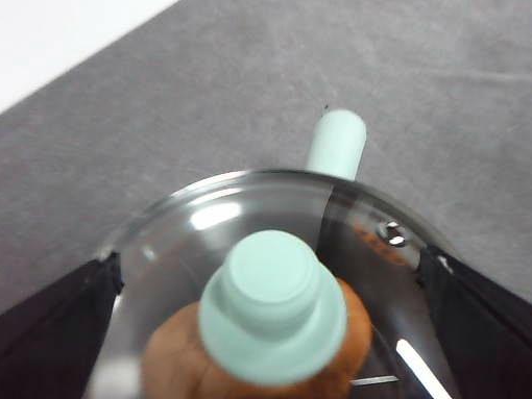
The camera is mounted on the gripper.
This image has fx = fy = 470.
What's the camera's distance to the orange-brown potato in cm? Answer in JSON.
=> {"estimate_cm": 16.8}
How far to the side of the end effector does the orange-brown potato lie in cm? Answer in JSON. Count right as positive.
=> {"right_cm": -3.4}
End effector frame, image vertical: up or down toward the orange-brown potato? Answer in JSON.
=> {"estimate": "down"}
